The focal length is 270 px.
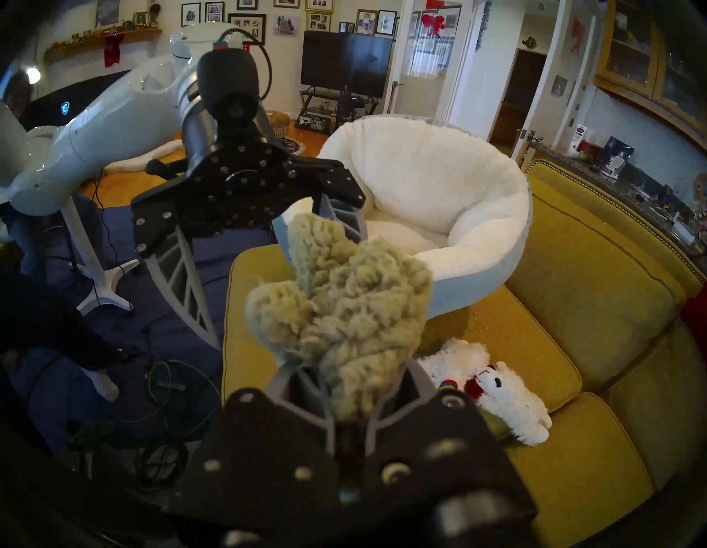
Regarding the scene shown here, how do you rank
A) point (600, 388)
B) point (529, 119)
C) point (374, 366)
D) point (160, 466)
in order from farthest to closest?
1. point (529, 119)
2. point (160, 466)
3. point (600, 388)
4. point (374, 366)

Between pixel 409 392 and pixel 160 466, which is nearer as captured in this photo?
pixel 409 392

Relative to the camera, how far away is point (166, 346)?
1111 millimetres

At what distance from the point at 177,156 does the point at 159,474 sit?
3.193 meters

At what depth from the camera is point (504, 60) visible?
2.689 m

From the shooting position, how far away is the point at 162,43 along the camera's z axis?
10.249 feet

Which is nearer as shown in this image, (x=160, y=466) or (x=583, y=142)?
(x=160, y=466)

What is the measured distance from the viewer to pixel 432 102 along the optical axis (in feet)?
9.822

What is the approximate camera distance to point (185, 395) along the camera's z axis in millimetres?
963

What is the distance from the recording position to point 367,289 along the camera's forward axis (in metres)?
0.091

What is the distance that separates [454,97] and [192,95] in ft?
11.370

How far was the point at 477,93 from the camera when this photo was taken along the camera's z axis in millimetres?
2899

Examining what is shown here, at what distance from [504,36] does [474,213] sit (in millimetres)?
3587

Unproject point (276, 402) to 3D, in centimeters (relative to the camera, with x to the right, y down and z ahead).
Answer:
(-2.1, 3.8, 7.5)

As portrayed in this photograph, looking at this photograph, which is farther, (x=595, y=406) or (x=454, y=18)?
(x=454, y=18)

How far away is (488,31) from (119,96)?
12.301 feet

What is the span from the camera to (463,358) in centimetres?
40.8

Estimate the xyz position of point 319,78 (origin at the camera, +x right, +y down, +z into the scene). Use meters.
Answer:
(-0.452, -3.026, 3.917)

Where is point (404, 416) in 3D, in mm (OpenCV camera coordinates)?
(16, 41, 73)

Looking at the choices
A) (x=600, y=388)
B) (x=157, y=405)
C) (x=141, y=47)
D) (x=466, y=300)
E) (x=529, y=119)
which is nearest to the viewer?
(x=466, y=300)

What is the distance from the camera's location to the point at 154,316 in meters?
1.216

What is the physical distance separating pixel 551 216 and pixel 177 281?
2.708 feet

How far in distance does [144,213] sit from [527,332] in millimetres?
668
